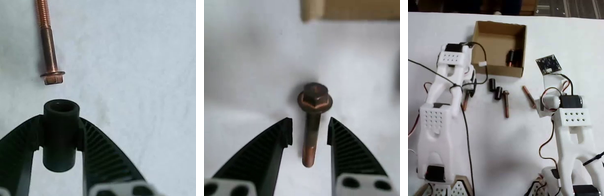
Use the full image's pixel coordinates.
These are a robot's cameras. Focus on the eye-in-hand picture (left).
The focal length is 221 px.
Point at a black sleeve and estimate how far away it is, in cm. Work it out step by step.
Location: (60, 141)
Endpoints: (61, 99), (61, 172)
Apparent size = 172 - 99 = 73 px
True size: about 4.4 cm
Depth = focal length * true size / apparent size = 221 * 4.4 / 73 = 13.3 cm
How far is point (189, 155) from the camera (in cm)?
20.7
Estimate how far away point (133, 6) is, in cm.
19.2
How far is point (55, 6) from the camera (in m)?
0.19
